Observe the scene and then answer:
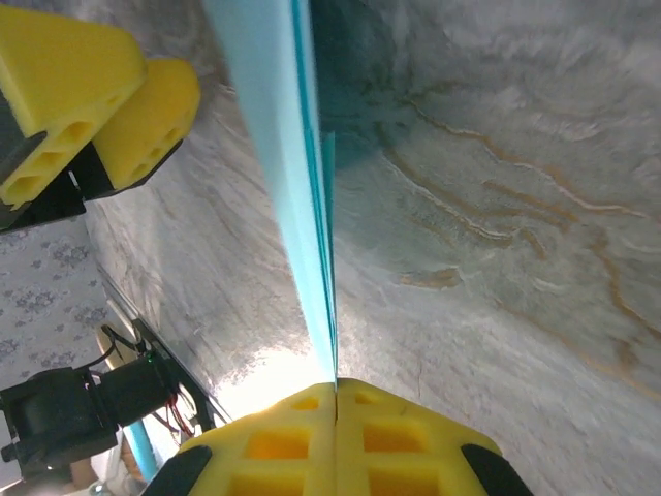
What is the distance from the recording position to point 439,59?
10.0 centimetres

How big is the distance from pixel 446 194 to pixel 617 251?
42mm

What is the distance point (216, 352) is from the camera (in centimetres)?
31.3

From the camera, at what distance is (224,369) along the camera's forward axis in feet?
1.014

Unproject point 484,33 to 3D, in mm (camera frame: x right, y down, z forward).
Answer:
(34, -48, 90)

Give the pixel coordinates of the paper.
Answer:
[300, 155]

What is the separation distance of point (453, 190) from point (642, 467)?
7.8cm

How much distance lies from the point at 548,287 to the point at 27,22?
150 millimetres

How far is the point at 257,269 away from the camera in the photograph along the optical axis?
0.700 feet

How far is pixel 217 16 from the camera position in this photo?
6.70 inches

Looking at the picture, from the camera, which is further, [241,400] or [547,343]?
[241,400]

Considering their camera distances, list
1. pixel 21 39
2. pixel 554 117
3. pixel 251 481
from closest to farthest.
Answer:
pixel 251 481
pixel 554 117
pixel 21 39

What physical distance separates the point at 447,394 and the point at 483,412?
0.042 feet

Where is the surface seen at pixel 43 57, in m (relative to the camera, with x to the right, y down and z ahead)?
(-0.077, -0.051, 0.107)

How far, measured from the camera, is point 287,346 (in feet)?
0.702

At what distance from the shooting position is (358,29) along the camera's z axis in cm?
11.7

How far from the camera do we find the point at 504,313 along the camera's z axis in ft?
0.354
